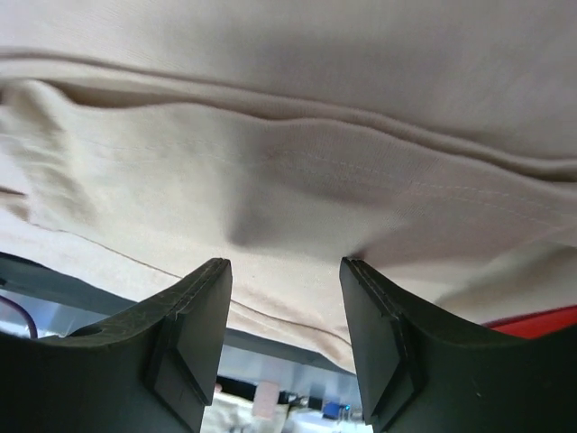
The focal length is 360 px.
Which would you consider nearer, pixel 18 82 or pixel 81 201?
pixel 18 82

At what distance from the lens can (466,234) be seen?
11.8cm

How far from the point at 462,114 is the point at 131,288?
229 mm

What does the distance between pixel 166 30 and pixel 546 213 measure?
111 millimetres

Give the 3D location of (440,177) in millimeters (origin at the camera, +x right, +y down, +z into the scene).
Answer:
(43, -11, 98)

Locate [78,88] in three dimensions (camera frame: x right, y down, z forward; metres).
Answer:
(-0.061, -0.037, 0.103)

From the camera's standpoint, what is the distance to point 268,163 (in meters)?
0.110

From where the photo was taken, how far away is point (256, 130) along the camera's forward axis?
3.91 inches

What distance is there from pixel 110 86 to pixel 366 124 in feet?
0.235

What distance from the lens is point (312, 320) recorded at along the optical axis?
0.212m

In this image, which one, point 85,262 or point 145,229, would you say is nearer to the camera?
point 145,229

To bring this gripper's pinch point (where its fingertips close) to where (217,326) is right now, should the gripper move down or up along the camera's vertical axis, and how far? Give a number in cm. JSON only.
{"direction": "down", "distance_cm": 2.1}

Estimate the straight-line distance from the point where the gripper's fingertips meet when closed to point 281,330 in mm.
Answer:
99

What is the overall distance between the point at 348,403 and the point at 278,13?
0.788 meters

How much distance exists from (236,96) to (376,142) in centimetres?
3.8

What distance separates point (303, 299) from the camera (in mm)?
192

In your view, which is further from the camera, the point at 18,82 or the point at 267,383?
the point at 267,383

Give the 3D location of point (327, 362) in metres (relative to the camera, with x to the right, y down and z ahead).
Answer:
(0.043, 0.154, 0.371)

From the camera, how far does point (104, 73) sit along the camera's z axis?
0.095 metres

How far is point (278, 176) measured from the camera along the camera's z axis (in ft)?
0.373

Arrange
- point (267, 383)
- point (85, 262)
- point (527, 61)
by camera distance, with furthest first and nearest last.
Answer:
point (267, 383), point (85, 262), point (527, 61)

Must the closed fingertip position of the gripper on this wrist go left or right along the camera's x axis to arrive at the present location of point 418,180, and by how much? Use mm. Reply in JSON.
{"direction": "right", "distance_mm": 41}

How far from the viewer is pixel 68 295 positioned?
37.0 centimetres

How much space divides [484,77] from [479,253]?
73 mm

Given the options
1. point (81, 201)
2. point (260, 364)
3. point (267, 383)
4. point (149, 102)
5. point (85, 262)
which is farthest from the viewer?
point (267, 383)

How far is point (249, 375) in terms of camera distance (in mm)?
655

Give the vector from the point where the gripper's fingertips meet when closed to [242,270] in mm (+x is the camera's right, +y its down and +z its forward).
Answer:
(-19, 9, 33)
